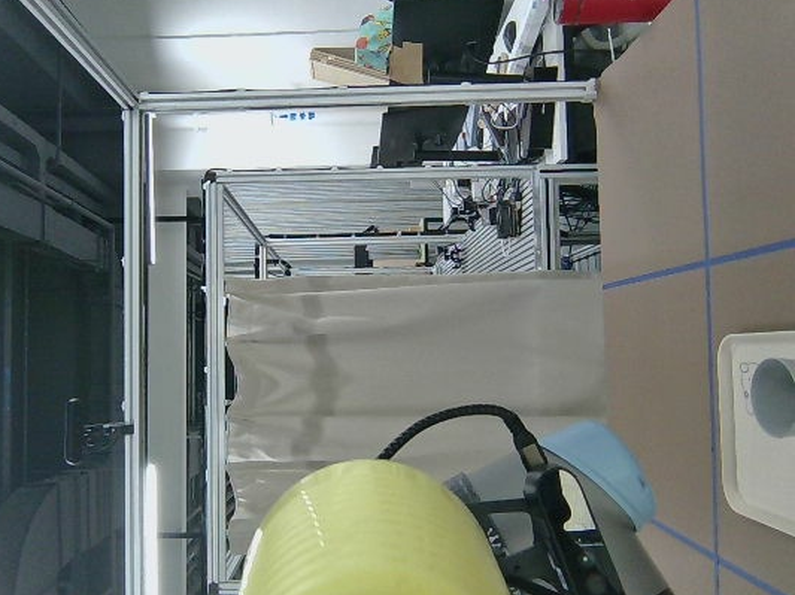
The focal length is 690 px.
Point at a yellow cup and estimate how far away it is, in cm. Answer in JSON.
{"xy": [372, 583], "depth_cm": 16.4}
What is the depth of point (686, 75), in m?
0.98
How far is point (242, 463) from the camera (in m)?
1.97
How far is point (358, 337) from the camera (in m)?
1.94
